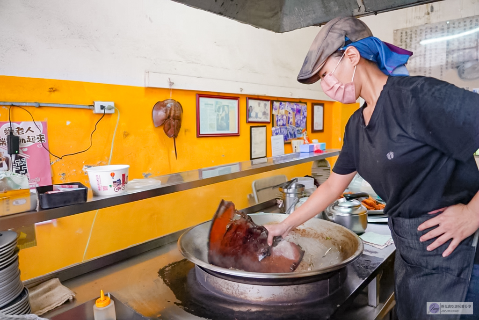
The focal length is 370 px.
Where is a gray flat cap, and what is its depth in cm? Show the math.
Position in the image: (331, 44)
Edges: (297, 78), (358, 18)
Size in the image = sqrt((358 - 297)^2 + (78 - 18)^2) = 86 px
Physical size ≈ 26.0 cm
Depth = focal length * physical size / size in the image = 370 * 26.0 / 86 = 111.9 cm
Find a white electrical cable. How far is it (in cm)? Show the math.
Position in the image: (108, 163)
Edges: (84, 259), (119, 110)
Size in the image = sqrt((119 - 84)^2 + (259 - 110)^2) = 153 px
Physical size ≈ 94.2 cm
Depth = focal length * physical size / size in the image = 370 * 94.2 / 153 = 227.8 cm
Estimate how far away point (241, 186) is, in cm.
321.2
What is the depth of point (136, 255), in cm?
141.0
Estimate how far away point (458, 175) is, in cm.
106.6
